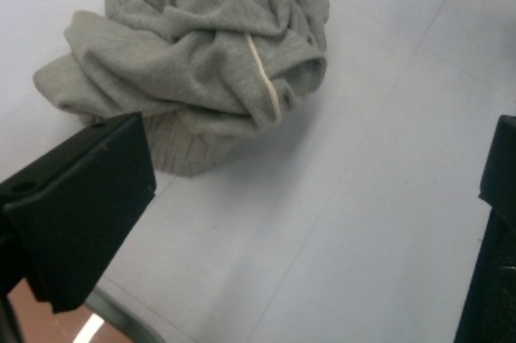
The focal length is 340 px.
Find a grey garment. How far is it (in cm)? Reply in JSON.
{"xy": [160, 61], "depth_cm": 16.5}
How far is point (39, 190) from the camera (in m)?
0.056
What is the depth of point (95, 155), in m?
0.068
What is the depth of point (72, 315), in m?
0.172
